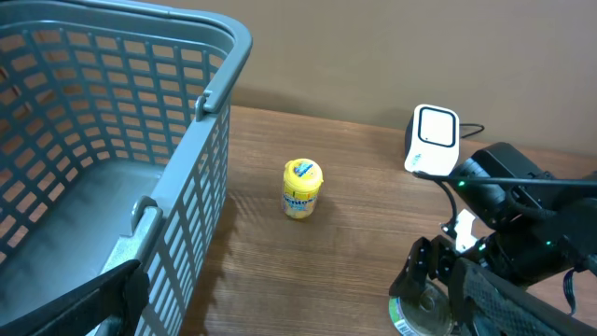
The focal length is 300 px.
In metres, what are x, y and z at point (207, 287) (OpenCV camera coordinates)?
(-0.123, 0.161, 0.407)

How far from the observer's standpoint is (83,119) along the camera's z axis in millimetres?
430

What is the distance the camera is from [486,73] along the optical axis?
23.03 inches

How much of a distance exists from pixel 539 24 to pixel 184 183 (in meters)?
0.641

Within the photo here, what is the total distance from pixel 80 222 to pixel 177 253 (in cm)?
26.1

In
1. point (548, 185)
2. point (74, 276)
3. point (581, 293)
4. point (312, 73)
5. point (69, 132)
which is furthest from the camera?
point (312, 73)

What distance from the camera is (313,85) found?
0.643 m

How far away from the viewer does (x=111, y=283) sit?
0.078 meters

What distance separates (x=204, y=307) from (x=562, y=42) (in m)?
0.729

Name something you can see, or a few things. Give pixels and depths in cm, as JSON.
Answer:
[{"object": "can", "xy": [422, 309], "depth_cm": 38.1}]

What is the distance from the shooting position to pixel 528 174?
0.282 m

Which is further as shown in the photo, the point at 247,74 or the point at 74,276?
the point at 247,74

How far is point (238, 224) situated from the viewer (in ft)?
1.566

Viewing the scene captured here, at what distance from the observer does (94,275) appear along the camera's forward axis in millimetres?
375

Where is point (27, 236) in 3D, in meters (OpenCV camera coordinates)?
(-0.349, 0.087, 0.385)

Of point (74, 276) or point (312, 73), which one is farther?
point (312, 73)

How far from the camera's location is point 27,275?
365 millimetres

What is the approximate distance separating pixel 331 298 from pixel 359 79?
425 mm
